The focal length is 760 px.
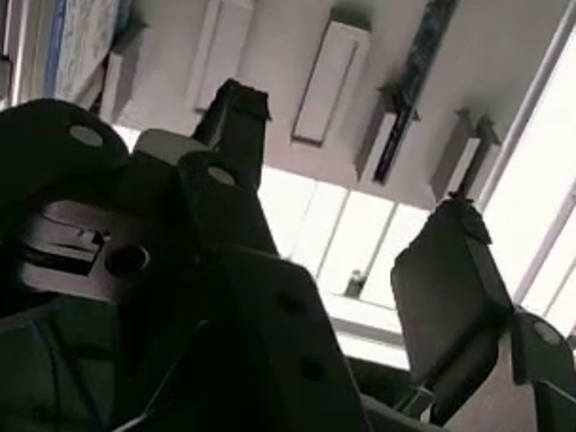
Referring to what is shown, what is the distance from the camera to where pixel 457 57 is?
309 mm

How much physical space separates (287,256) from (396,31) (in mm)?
124

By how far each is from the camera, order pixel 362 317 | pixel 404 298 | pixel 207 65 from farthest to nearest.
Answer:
pixel 362 317 → pixel 207 65 → pixel 404 298

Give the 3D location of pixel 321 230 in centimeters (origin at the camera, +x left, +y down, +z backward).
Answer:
(-1.6, 0.7, -36.3)

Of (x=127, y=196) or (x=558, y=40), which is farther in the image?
(x=558, y=40)

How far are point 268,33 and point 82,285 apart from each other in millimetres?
217

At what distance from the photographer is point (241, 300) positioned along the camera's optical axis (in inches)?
3.33

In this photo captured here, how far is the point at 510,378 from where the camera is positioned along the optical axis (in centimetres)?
10.7

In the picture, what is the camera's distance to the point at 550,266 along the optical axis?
0.37 meters

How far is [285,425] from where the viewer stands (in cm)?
7.0

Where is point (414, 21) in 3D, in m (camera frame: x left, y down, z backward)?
(-0.051, -0.078, -0.302)

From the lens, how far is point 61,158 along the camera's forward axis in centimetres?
9.8

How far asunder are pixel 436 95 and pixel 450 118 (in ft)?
0.04

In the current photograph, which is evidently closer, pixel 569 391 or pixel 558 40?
pixel 569 391

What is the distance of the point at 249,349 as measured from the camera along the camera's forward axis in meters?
0.08

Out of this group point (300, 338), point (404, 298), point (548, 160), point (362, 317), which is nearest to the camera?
point (300, 338)

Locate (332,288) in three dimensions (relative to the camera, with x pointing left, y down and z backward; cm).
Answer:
(-2.3, 3.7, -38.0)

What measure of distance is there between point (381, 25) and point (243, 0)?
57 millimetres

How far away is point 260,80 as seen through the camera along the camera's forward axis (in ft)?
1.04

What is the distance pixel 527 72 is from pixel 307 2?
9.6 cm

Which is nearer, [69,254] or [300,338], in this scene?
[300,338]

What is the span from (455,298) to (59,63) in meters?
0.13

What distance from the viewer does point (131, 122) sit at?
12.89 inches
